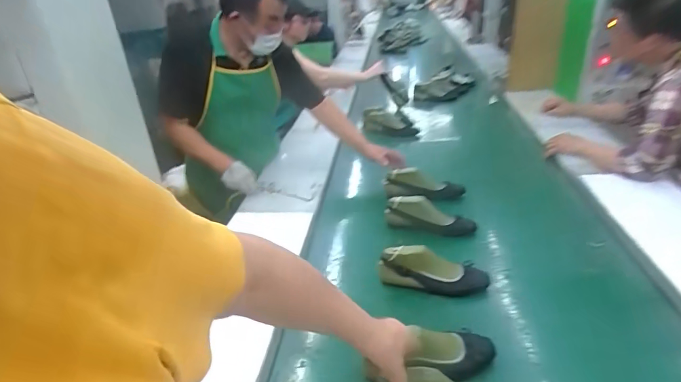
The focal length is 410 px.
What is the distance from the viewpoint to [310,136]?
174.1 cm

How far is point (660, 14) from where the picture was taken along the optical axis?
134.9 cm

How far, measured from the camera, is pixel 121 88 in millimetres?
844

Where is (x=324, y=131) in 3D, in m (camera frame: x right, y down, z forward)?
(-0.065, -0.246, 1.678)

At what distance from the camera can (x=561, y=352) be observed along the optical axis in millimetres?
833

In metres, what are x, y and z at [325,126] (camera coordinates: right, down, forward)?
(-0.059, -0.260, 1.641)

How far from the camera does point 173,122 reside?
1.37 meters

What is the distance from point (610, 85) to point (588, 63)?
0.40 m

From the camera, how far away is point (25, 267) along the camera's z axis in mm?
165

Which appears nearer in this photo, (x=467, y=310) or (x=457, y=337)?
(x=457, y=337)

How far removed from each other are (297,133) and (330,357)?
1124 millimetres

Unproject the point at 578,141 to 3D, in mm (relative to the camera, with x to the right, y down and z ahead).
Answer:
(850, -178, 1461)

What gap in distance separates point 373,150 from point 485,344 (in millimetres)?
865

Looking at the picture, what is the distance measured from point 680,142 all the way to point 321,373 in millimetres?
1311

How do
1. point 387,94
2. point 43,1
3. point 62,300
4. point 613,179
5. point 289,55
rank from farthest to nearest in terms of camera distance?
point 387,94 > point 289,55 > point 613,179 > point 43,1 > point 62,300

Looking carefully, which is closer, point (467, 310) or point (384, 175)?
point (467, 310)

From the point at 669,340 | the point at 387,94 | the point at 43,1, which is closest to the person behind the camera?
the point at 43,1

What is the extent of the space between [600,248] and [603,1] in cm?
162.4

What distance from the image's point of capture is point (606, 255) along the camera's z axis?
108.3cm

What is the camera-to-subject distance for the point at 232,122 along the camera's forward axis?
5.077 ft

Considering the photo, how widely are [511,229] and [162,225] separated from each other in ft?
3.75

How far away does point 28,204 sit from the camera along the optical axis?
0.17 metres

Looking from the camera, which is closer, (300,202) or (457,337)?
(457,337)
